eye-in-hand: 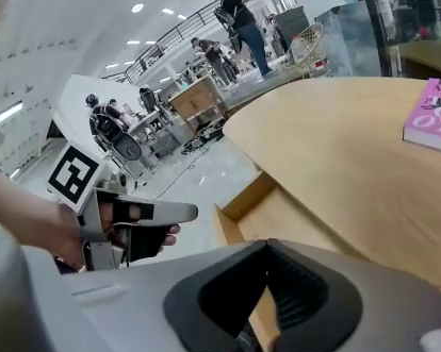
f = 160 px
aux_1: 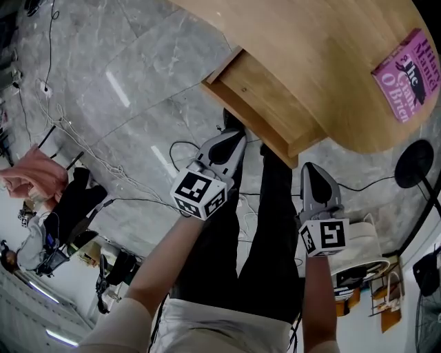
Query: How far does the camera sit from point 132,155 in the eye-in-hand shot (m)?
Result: 2.811
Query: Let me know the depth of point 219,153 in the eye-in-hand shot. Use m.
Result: 1.783
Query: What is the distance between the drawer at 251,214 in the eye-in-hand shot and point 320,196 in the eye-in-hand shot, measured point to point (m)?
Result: 0.238
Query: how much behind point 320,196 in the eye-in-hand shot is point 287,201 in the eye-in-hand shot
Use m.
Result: 0.164
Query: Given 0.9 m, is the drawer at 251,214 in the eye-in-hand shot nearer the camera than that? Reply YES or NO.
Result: YES
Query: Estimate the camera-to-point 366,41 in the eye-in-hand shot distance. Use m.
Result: 0.691
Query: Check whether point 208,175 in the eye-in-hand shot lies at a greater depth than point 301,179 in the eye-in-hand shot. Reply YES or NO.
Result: YES
